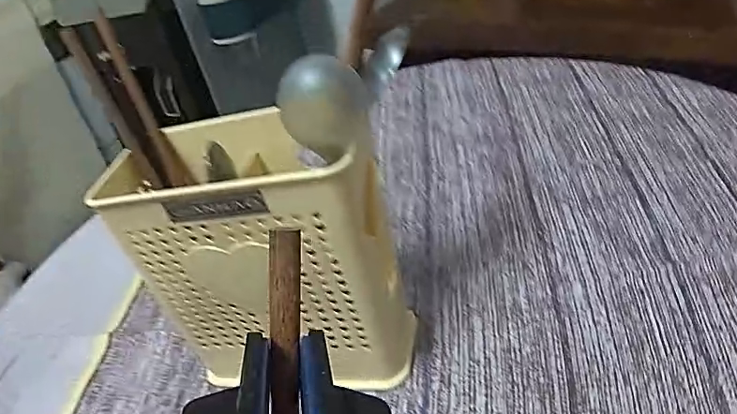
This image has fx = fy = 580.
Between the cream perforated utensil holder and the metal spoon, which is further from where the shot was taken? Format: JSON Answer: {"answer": "cream perforated utensil holder"}
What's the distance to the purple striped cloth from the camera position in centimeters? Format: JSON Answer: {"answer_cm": 29.0}
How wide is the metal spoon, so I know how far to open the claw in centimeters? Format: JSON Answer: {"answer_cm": 3.6}
